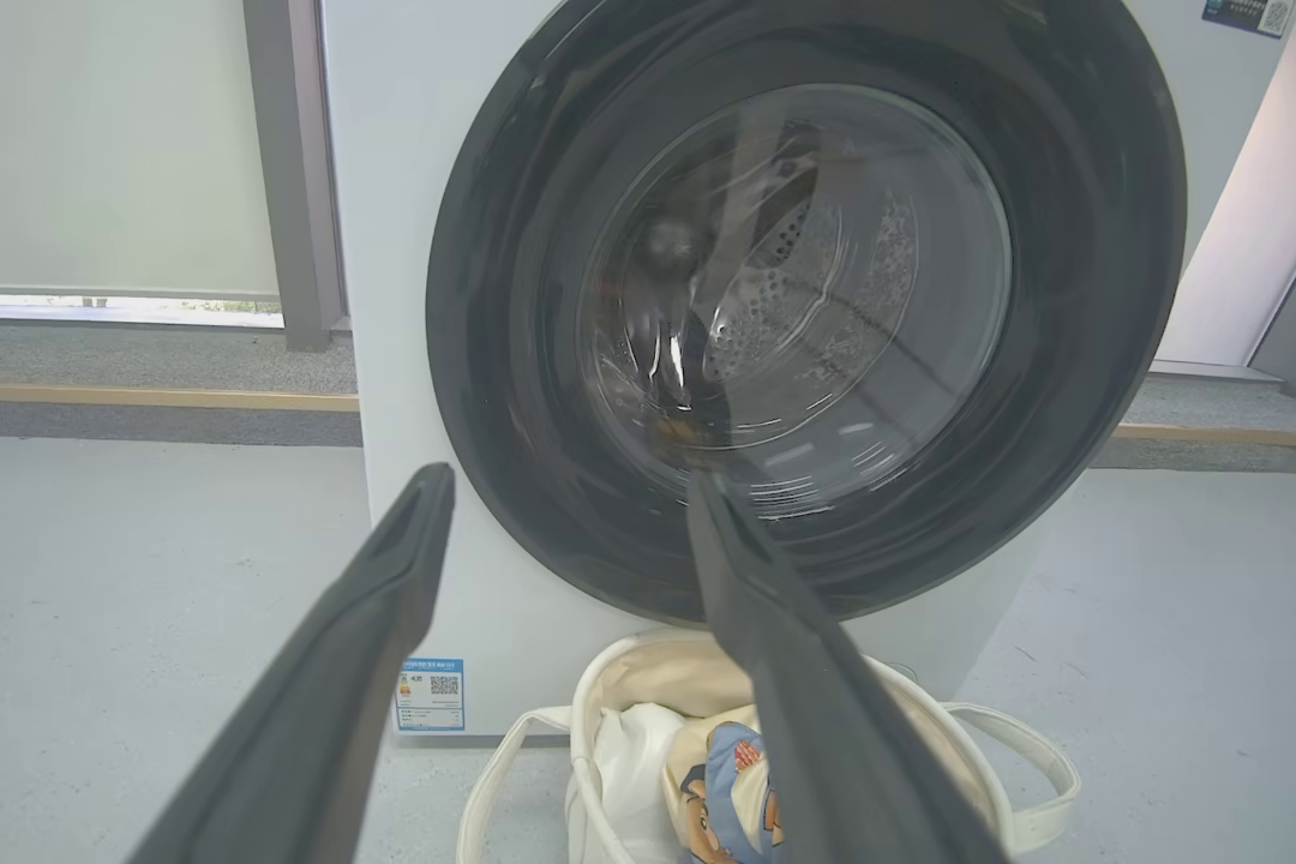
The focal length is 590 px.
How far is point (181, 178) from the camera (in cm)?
110.5
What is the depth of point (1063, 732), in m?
0.680
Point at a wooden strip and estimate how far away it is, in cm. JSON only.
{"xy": [60, 395], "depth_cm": 109.1}
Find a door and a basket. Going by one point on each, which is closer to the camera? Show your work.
Door: at (495, 359), depth ≈ 37.5 cm
Basket: at (958, 739), depth ≈ 43.2 cm
Comparison: 37.5 < 43.2
Answer: door
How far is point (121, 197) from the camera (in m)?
1.110
